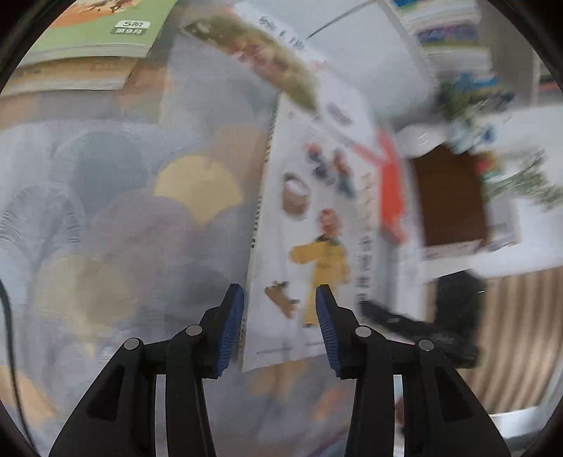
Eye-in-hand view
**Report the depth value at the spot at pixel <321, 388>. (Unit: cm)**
16.8 cm.

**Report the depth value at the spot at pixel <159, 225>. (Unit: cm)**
10.1 cm.

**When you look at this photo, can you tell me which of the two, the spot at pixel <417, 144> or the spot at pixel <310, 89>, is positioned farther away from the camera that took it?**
The spot at pixel <417, 144>.

